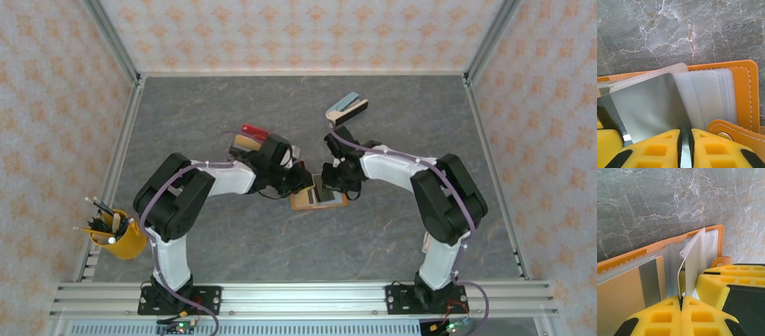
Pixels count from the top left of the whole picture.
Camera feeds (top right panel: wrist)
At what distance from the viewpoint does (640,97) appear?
8.7 centimetres

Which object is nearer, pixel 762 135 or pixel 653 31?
pixel 762 135

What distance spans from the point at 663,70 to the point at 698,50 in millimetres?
24

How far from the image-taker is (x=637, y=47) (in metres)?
0.10

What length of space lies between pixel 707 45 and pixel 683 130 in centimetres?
5.5

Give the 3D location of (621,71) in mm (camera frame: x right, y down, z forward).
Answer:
(-45, -10, 106)

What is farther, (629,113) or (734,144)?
(629,113)

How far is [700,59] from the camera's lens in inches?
3.27

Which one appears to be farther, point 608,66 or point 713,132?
point 608,66

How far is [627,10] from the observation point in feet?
0.30

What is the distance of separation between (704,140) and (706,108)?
0.058ft

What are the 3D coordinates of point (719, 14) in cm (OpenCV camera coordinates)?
(2.1, -3.7, 7.3)

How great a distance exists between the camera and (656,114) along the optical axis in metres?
0.09

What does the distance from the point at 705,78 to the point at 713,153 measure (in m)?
0.04

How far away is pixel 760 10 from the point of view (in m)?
0.07

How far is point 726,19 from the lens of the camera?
72 mm

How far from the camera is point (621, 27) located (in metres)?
0.10
